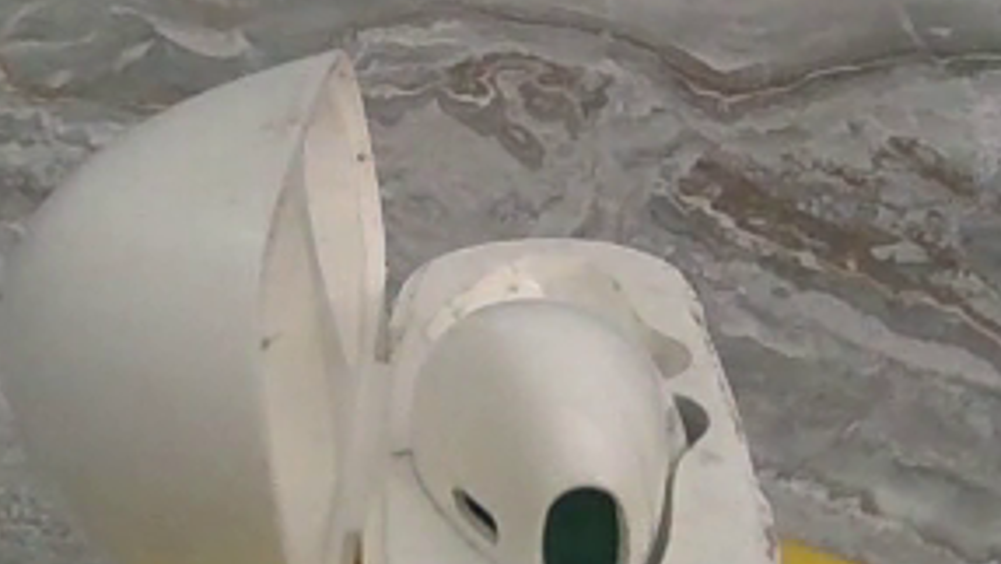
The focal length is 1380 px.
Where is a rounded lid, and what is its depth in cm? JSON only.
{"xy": [194, 289], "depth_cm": 6.0}
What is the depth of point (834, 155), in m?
0.413
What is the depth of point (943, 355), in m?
0.360
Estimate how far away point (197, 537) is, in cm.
6.1
